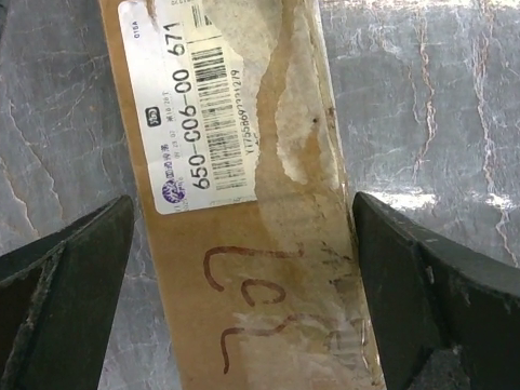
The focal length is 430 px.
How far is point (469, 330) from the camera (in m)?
0.08
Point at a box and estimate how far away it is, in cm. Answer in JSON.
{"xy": [209, 2], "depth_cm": 14.0}
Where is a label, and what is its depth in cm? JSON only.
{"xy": [201, 146], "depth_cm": 14.5}
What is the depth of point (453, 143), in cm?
20.4
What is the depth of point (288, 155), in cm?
14.1
